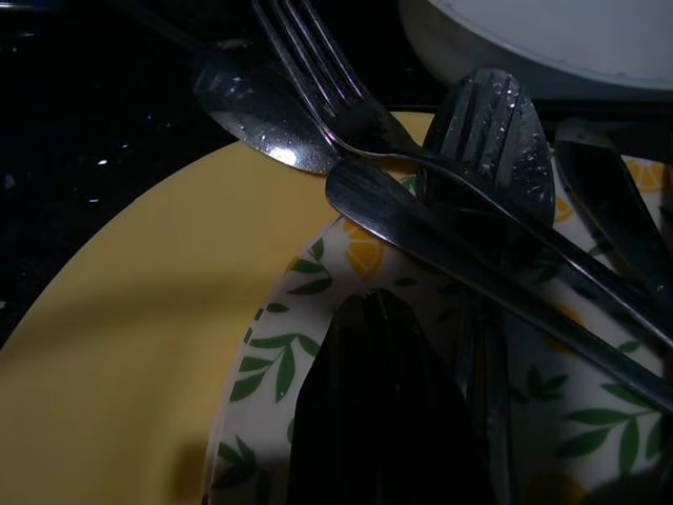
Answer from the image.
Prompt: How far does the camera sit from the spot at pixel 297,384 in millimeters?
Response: Its depth is about 94 millimeters.

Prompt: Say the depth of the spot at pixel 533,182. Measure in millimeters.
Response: It's roughly 111 millimeters from the lens.

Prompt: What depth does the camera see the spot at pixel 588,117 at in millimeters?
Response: I'd estimate 117 millimeters.

